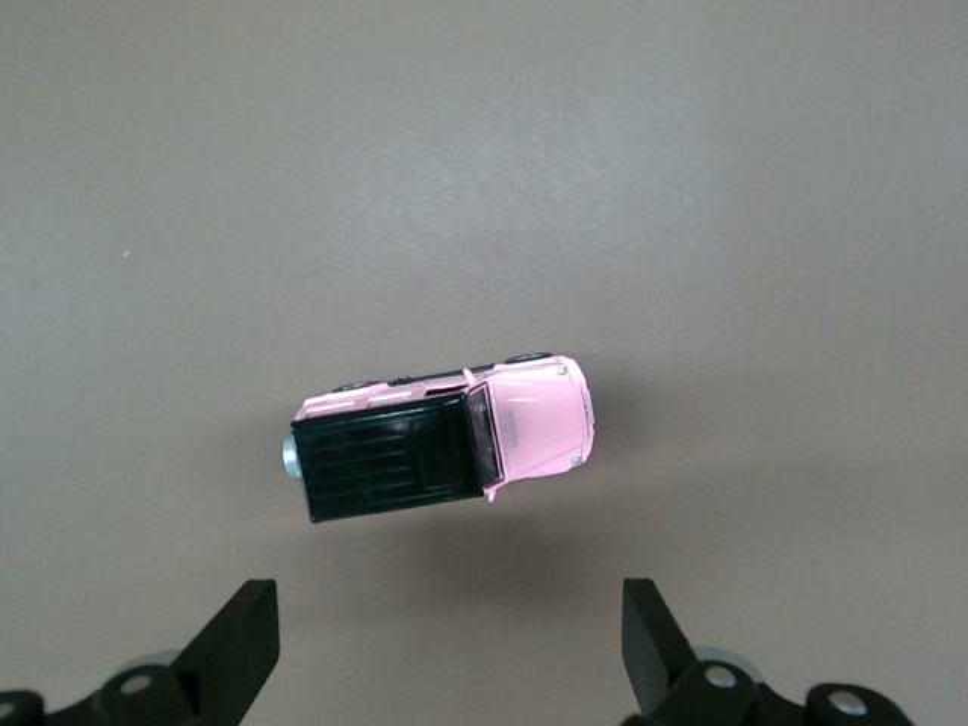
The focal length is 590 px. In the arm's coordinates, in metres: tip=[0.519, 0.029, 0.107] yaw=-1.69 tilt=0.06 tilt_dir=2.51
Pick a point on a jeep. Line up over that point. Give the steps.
Jeep: pixel (439, 440)
Going straight down, the gripper lands at: (468, 500)
Error right in the image ≈ -0.011 m
Error up in the image ≈ 0.025 m
Image right, in the arm's axes = (cos(yaw), sin(yaw)) = (cos(-1.69), sin(-1.69)) = (-0.119, -0.993)
Image up, in the arm's axes = (-sin(yaw), cos(yaw)) = (0.993, -0.119)
Move = error right × image right + error up × image up = -0.011 × (-0.119, -0.993) + 0.025 × (0.993, -0.119) = (0.026, 0.008) m
Target = tip + move = (0.519, 0.029) + (0.026, 0.008) = (0.545, 0.037) m
Length of the move = √(0.026² + 0.008²) = 0.027 m
Already lined up (within 0.02 m)? 0.027 ≥ 0.02, so no
